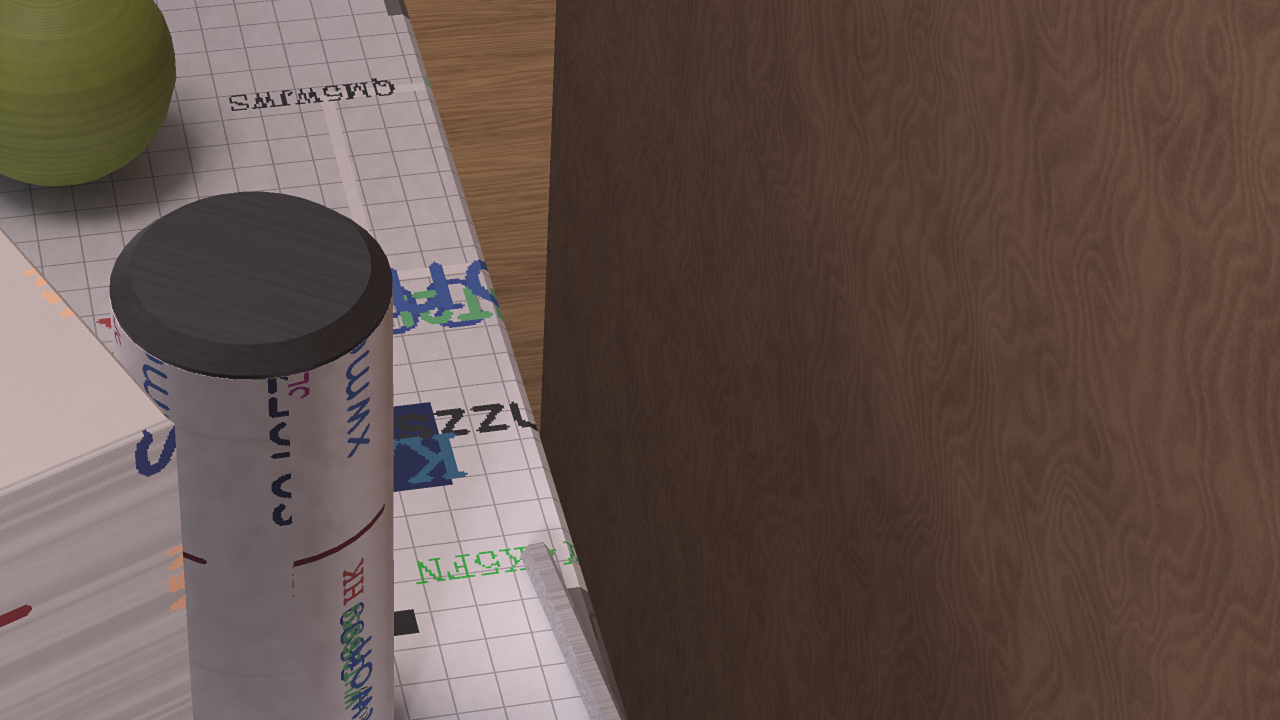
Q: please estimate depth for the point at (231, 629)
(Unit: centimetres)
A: 63.8 centimeters
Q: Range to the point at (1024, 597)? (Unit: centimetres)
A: 91.6 centimeters
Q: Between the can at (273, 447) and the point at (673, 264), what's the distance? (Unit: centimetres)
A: 70.7 centimeters
